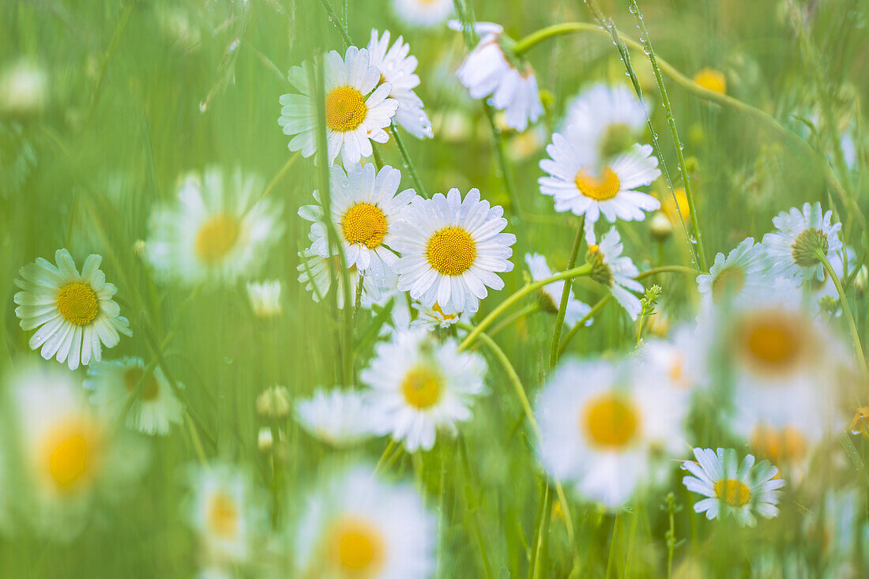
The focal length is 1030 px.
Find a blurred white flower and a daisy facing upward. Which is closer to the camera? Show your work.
Blurred white flower: pixel (607, 428), depth ~ 25.6 cm
Daisy facing upward: pixel (452, 250), depth ~ 33.4 cm
Compare the depths: 25.6 < 33.4
Closer to the camera: blurred white flower
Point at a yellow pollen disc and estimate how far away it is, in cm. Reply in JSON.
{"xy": [70, 455], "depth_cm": 25.1}
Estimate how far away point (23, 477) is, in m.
0.238
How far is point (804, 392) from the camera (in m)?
0.252
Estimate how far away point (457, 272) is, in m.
0.334
